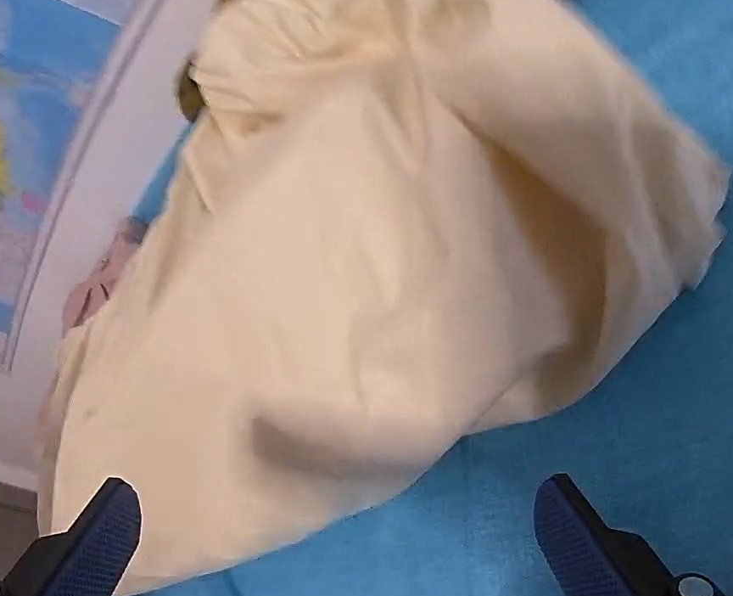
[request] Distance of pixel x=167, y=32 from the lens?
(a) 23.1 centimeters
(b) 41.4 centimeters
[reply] (b)
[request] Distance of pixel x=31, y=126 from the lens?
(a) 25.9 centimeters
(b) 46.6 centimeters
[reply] (b)
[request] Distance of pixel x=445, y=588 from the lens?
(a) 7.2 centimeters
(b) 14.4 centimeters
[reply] (b)
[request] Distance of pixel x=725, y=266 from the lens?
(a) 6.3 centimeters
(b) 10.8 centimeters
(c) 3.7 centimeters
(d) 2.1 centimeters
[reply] (b)
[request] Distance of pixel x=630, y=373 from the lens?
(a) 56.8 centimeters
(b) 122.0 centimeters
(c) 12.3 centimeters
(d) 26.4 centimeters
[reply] (c)
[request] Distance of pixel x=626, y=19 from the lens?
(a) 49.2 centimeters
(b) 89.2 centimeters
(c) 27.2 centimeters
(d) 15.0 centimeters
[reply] (d)
